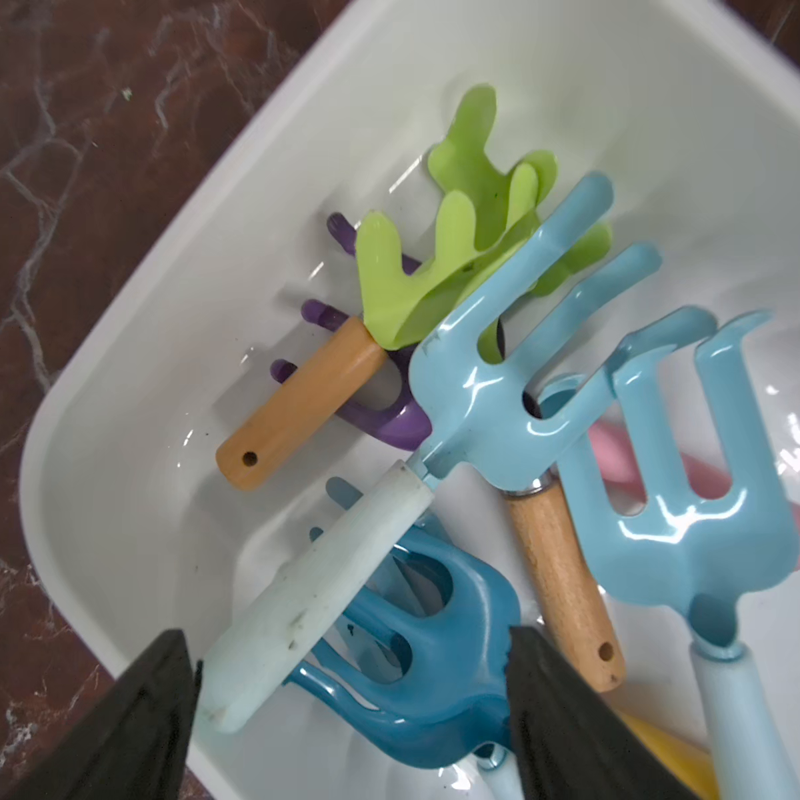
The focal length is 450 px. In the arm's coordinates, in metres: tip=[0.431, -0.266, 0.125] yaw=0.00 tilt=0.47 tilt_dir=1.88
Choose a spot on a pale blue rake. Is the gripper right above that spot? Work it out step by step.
Pale blue rake: at (375, 530)
Where the gripper would land: (373, 552)
Offset right in the image ≈ 0.001 m
Offset up in the image ≈ 0.007 m
Image right, in the arm's axes = (cos(yaw), sin(yaw)) = (cos(0.00), sin(0.00)) = (1.000, 0.000)
Image up, in the arm's axes = (-sin(yaw), cos(yaw)) = (0.000, 1.000)
Move = offset right × image right + offset up × image up = 0.001 × (1.000, 0.000) + 0.007 × (0.000, 1.000) = (0.001, 0.007) m
New position = tip + move = (0.431, -0.266) + (0.001, 0.007) = (0.432, -0.259) m
Distance to move = √(0.001² + 0.007²) = 0.007 m
Lined up (within 0.02 m)? 0.007 < 0.02, so yes
